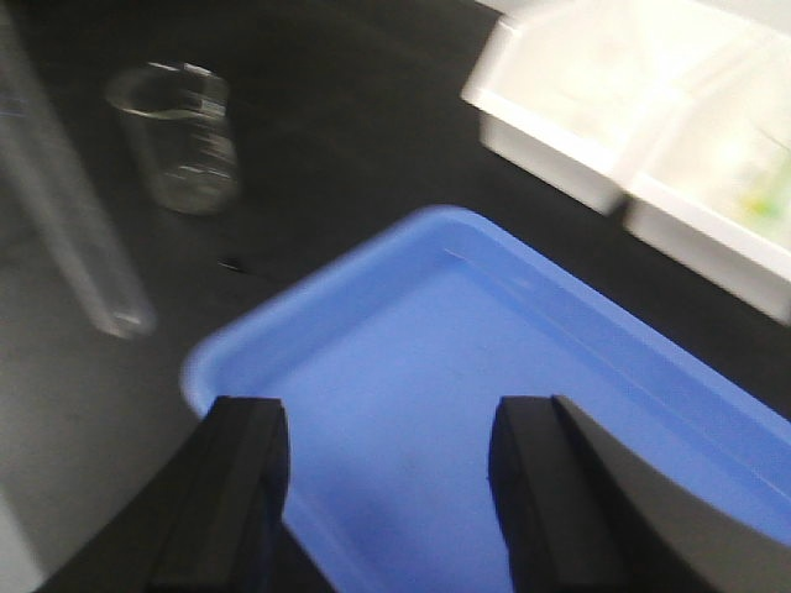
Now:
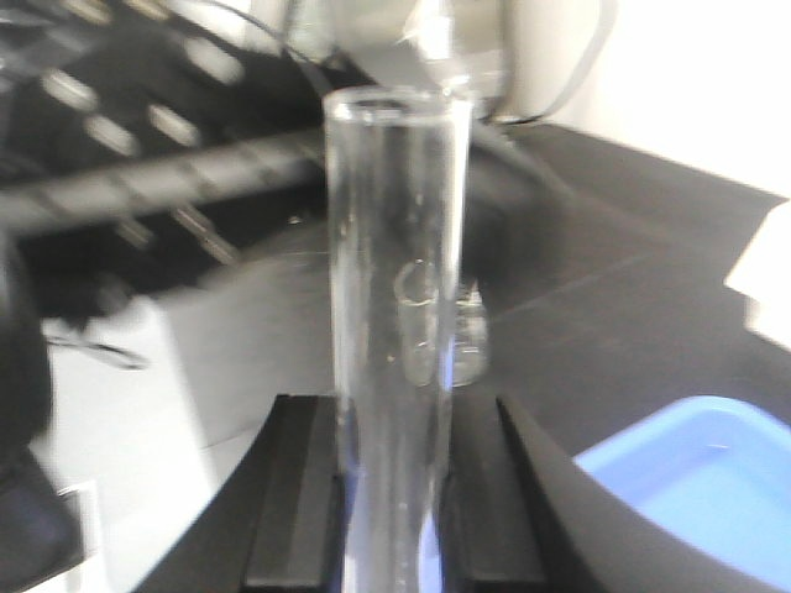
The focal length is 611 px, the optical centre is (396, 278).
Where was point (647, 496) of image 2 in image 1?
[389, 299]
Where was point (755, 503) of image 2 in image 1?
[478, 294]
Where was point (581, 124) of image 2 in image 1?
out of view
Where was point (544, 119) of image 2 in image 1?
out of view
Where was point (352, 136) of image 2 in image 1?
out of view
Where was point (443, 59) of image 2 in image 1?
out of view
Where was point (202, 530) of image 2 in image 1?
on the gripper
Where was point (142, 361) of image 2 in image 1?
out of view
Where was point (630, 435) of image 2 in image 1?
[375, 246]
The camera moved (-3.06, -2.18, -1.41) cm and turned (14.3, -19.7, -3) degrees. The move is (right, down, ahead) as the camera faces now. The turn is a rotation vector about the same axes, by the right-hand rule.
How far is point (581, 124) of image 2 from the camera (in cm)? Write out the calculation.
Match in image 1: out of view, so can't triangulate
Estimated depth: about 106.1 cm
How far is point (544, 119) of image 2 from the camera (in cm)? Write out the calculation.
Match in image 1: out of view, so can't triangulate
Estimated depth: about 112.8 cm
